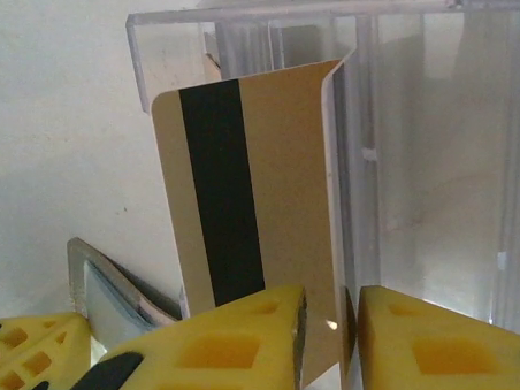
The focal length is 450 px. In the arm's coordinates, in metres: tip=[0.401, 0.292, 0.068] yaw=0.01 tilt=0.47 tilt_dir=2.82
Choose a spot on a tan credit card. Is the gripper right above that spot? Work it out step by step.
Tan credit card: at (250, 189)
Spot straight below the gripper: (406, 205)
Offset right in the picture ≈ -0.023 m
Offset up in the picture ≈ 0.020 m
Picture right, in the arm's axes = (cos(yaw), sin(yaw)) = (cos(0.01), sin(0.01)) = (1.000, 0.010)
Picture up, in the arm's axes = (-sin(yaw), cos(yaw)) = (-0.010, 1.000)
Move = offset right × picture right + offset up × picture up = -0.023 × (1.000, 0.010) + 0.020 × (-0.010, 1.000) = (-0.023, 0.020) m
Goal = tip + move = (0.401, 0.292) + (-0.023, 0.020) = (0.378, 0.312) m
Length of the move = √((-0.023)² + 0.020²) = 0.030 m
Lined up (within 0.02 m)? 0.030 ≥ 0.02, so no
